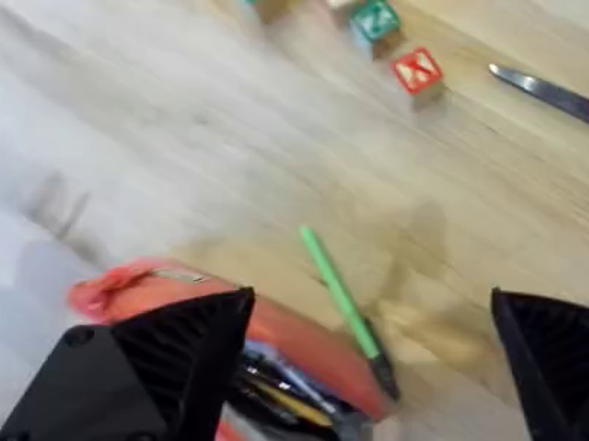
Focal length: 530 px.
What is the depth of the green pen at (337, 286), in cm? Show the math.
True size ≈ 14.6 cm
Opposite edges: (304, 226), (399, 396)
Size in pixels = √((399 − 304)² + (396 − 226)²) = 195 px
Distance from the camera = focal length × true size ÷ size in pixels = 530 × 14.6 ÷ 195 = 39.7 cm
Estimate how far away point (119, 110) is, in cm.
45.0
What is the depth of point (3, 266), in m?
0.440
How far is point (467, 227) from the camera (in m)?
0.404
